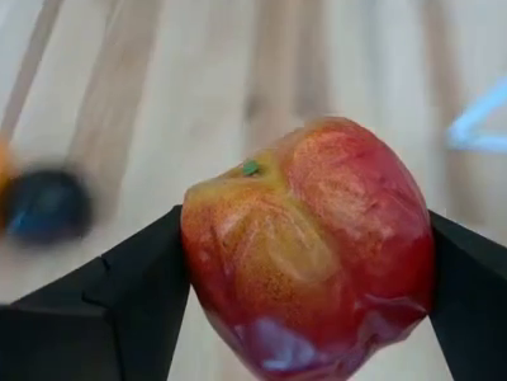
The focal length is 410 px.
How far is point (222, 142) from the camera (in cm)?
34.0
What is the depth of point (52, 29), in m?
0.365
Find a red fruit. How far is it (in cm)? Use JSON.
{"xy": [307, 233], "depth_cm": 8.6}
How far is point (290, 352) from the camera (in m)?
0.082
